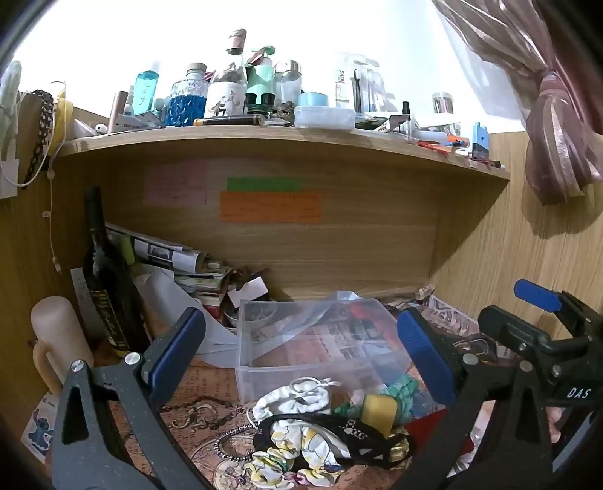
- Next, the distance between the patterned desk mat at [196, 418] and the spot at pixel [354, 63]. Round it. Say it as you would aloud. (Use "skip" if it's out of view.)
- Twenty-six inches
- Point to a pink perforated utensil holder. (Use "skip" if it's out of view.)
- skip
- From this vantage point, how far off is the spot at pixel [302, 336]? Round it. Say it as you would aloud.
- Sixteen inches
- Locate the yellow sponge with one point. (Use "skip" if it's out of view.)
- [378, 408]
